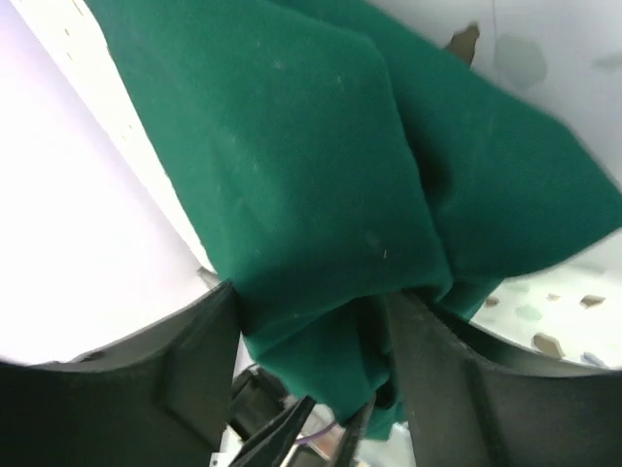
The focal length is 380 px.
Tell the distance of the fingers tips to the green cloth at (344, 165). about 65 millimeters
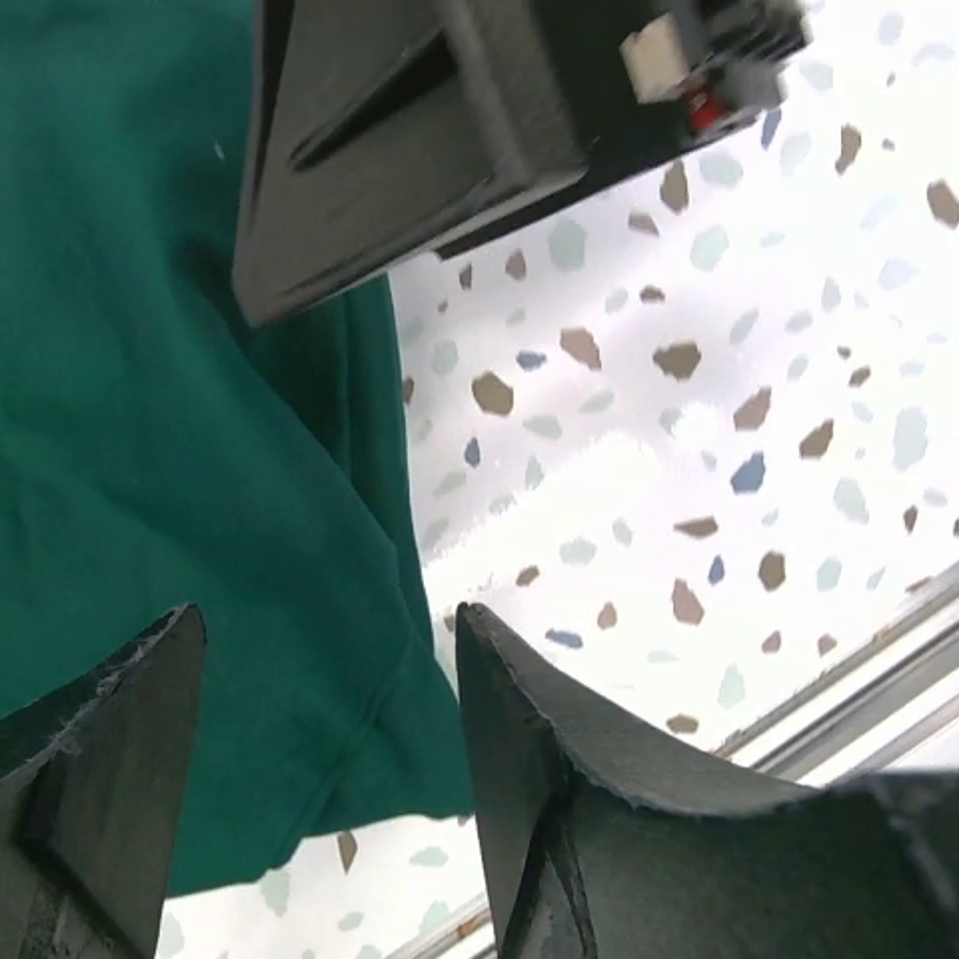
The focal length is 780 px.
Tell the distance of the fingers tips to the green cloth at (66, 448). about 135 millimeters
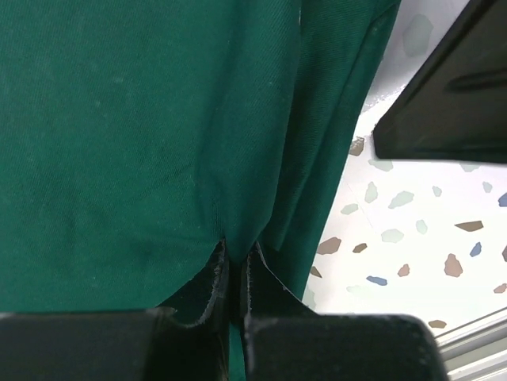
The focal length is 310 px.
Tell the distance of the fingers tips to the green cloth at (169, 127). about 74 millimeters
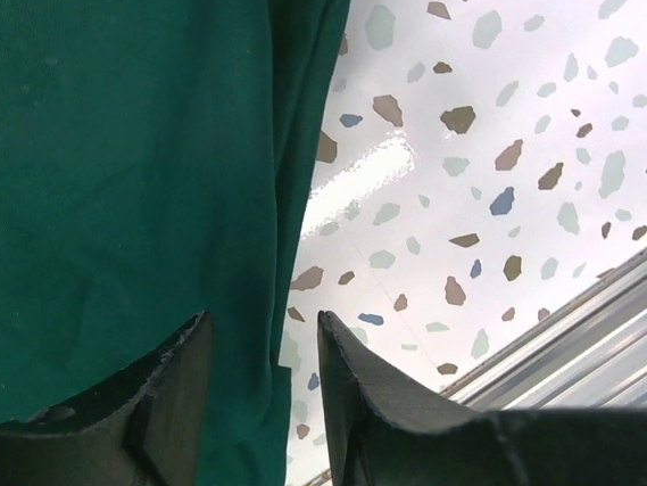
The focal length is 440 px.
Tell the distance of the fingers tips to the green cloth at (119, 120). about 90 millimeters
